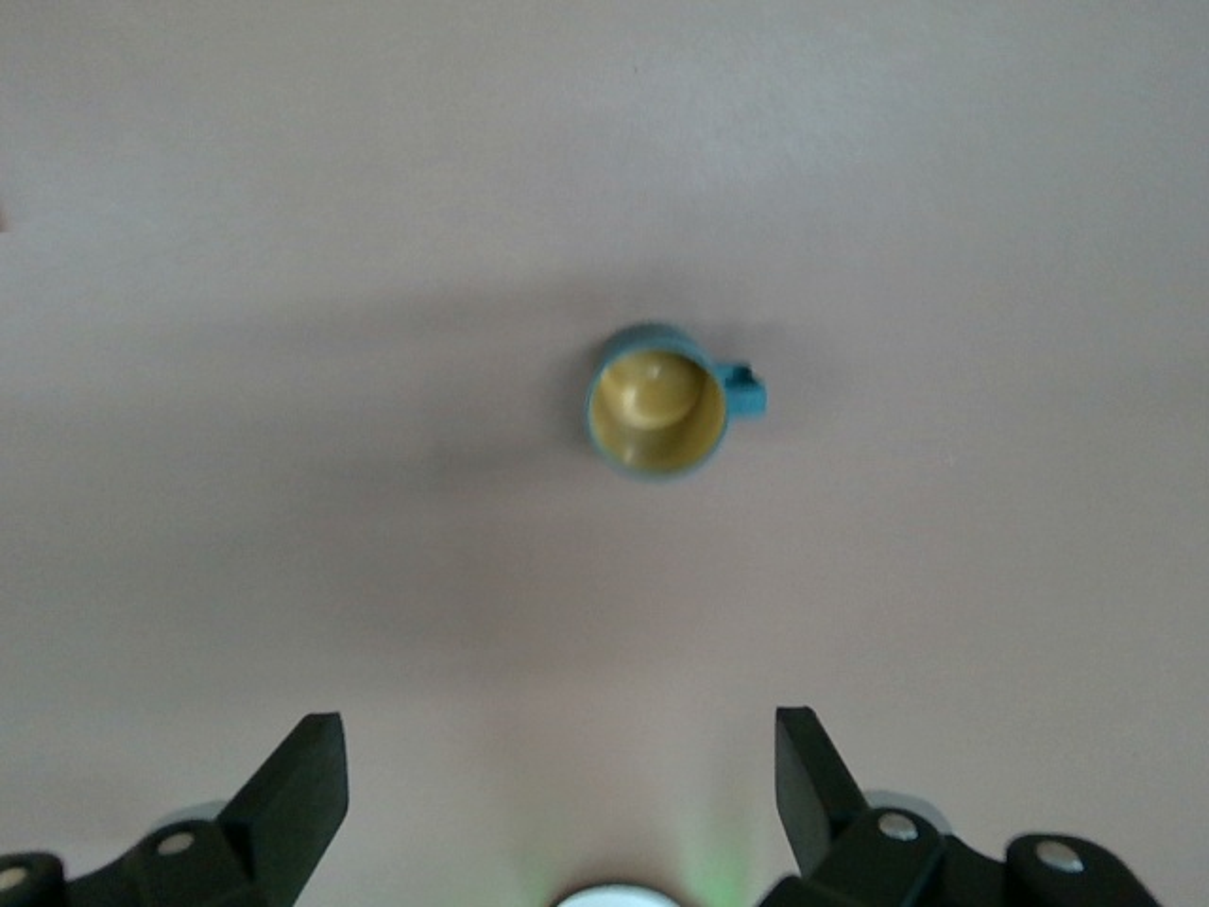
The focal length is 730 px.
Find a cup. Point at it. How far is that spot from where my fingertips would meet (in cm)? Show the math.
Where the fingertips would meet: pixel (560, 722), depth ≈ 16.4 cm
Cup: pixel (662, 407), depth ≈ 50.4 cm
Ahead = object depth - fingertip depth = 50.4 - 16.4 = 34.0 cm
Right of the fingertips ≈ 4.7 cm
Down from the fingertips ≈ -9.4 cm
Total distance = sqrt(ahead^2 + right^2 + down^2) = sqrt(34.0^2 + 4.7^2 + (-9.4)^2) = 35.6 cm
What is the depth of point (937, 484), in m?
0.524
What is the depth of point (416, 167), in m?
0.469
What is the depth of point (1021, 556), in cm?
53.9
